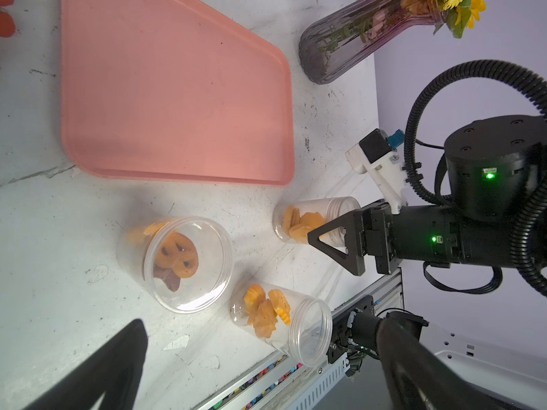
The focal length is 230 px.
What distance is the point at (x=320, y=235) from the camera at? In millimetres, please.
approximately 305 millimetres

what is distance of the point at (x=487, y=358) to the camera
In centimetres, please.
approximately 37.6 centimetres

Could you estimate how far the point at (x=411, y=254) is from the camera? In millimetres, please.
approximately 250 millimetres

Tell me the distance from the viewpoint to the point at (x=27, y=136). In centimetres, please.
approximately 18.9 centimetres

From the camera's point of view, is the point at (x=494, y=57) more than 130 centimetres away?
no

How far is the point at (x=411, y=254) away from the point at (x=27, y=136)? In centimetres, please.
approximately 37.7 centimetres

